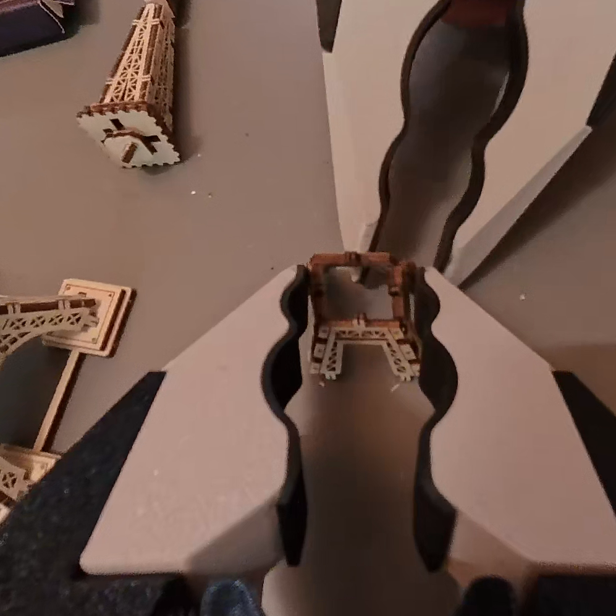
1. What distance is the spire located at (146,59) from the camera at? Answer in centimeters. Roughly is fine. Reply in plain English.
The spire located at (146,59) sits 20 cm from the camera.
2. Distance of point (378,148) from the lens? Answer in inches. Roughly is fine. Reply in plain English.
Looking through the camera, point (378,148) is about 5 in away.
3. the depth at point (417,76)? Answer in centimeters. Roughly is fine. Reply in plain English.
The camera sees point (417,76) at a depth of 19 cm.
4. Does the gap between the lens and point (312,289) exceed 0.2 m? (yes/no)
no
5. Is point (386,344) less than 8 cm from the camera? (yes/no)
no
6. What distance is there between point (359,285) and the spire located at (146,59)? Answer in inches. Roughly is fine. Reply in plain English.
distance from point (359,285) to the spire located at (146,59) is roughly 5 in
